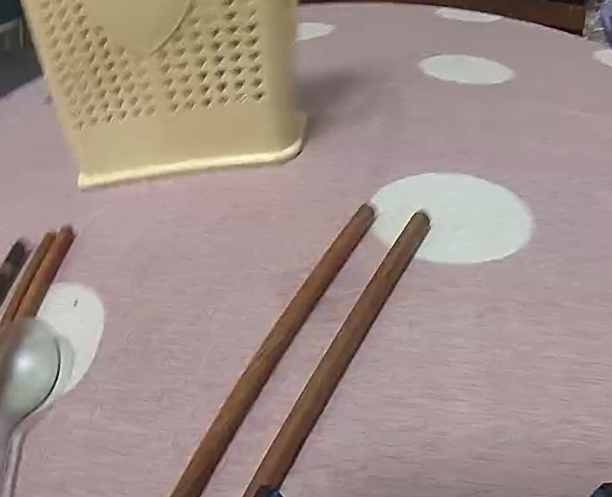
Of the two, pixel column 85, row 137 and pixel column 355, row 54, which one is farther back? Pixel column 355, row 54
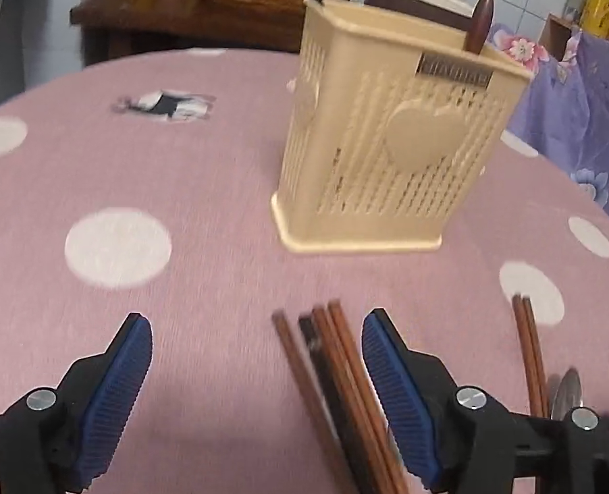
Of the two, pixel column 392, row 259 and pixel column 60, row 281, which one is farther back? Pixel column 392, row 259
